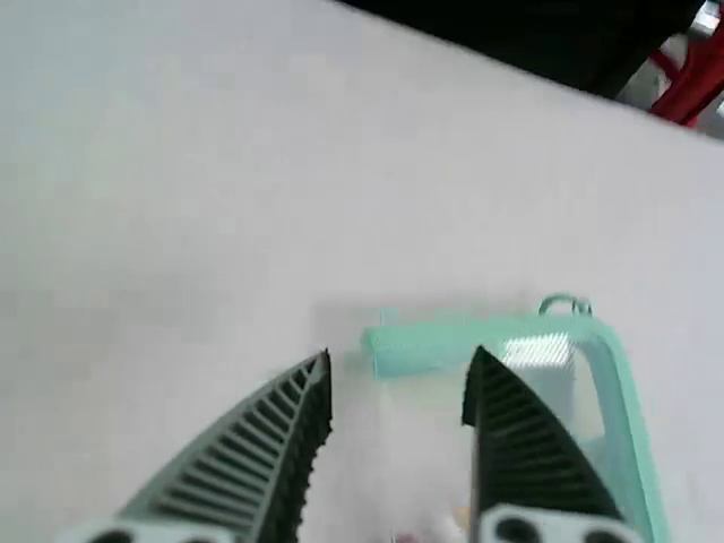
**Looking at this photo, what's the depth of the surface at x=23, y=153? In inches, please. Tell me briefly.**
Close to 10.1 inches.

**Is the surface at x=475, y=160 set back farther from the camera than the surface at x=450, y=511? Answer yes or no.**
yes

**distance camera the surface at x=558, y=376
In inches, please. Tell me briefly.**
Depth: 10.7 inches.

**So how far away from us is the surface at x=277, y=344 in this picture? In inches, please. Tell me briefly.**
Looks like 9.7 inches.

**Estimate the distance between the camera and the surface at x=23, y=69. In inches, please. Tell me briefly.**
10.9 inches, roughly.

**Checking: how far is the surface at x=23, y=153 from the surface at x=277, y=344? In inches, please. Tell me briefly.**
I get 6.3 inches.

